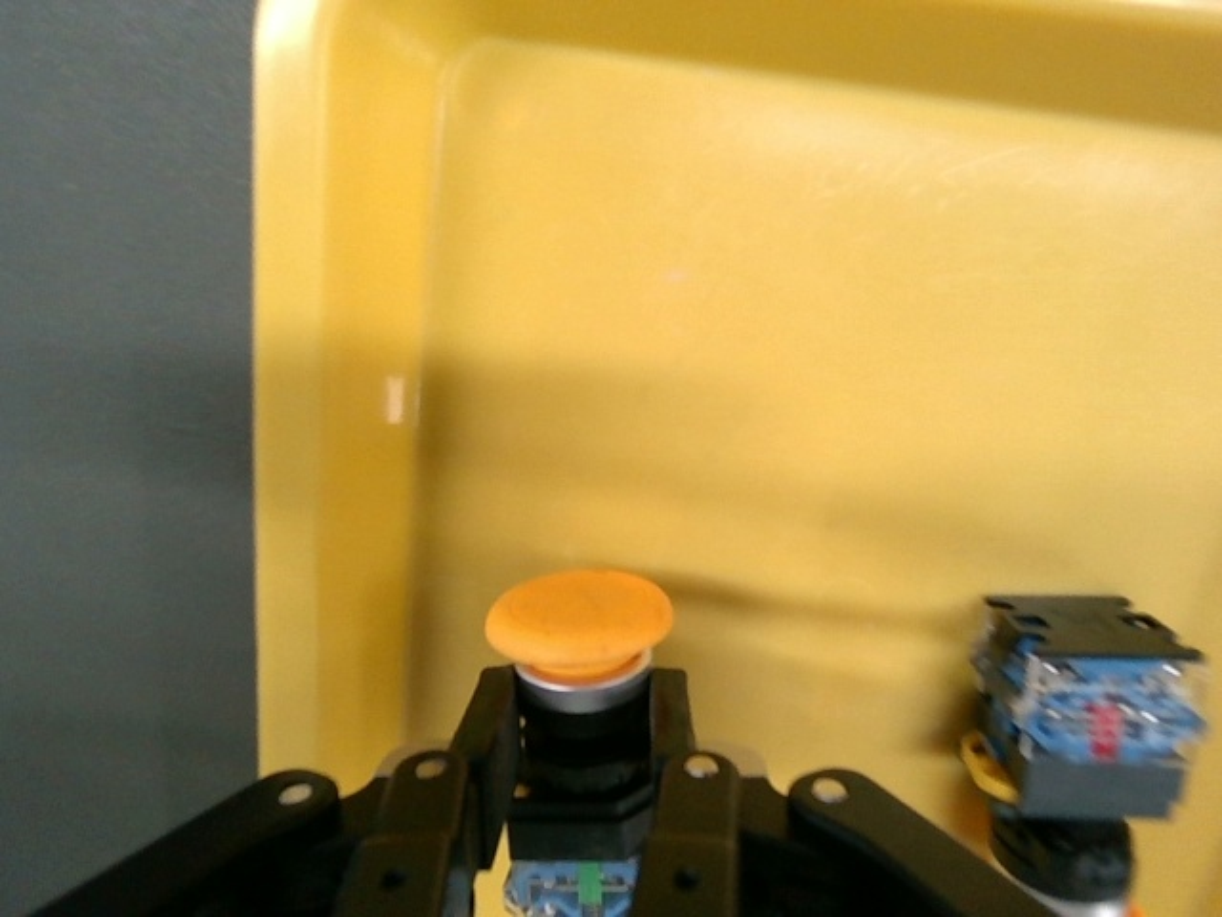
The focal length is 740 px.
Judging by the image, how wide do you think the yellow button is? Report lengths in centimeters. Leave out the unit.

3.8

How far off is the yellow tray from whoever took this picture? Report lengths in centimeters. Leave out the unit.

16.2

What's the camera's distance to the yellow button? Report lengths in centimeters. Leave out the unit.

14.6

